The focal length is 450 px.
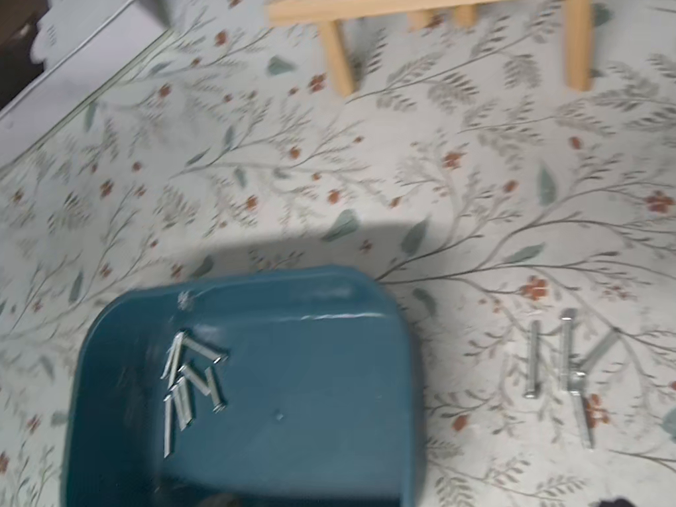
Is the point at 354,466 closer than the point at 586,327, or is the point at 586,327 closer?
the point at 586,327

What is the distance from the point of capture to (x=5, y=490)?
0.45 m

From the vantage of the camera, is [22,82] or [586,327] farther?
[22,82]

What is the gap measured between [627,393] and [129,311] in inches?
13.22

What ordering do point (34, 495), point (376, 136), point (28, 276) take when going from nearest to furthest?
point (376, 136)
point (34, 495)
point (28, 276)

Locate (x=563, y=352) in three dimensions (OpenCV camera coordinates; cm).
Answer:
(13.9, 5.7, 25.3)

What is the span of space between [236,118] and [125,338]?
0.639ft

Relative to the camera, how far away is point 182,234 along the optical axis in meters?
0.43

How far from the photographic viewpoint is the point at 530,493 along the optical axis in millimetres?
245

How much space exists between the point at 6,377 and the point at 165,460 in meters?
0.21

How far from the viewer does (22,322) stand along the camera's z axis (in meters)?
0.49

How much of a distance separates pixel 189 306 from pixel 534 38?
31.4 centimetres

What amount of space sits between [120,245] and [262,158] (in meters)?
0.16

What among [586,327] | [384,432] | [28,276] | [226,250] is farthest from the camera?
[28,276]

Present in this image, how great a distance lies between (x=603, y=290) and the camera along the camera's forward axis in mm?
251

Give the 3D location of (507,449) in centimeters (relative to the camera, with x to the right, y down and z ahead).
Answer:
(10.5, 11.2, 25.6)

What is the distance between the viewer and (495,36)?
0.33m

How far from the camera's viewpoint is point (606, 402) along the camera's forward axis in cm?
23.6

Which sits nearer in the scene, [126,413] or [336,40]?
[336,40]

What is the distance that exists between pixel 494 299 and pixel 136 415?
288 mm

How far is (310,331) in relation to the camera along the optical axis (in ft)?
1.11

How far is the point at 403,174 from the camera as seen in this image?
338 mm

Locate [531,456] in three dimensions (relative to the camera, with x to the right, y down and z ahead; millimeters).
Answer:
(117, 115, 249)
